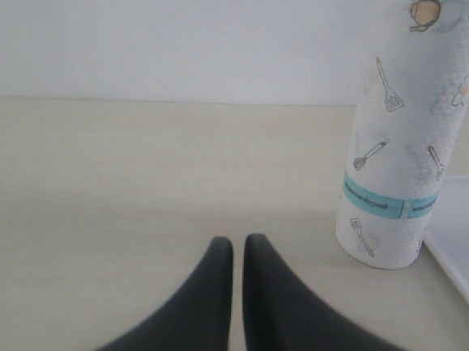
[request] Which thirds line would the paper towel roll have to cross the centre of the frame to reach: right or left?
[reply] left
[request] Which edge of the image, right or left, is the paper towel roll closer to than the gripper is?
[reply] right
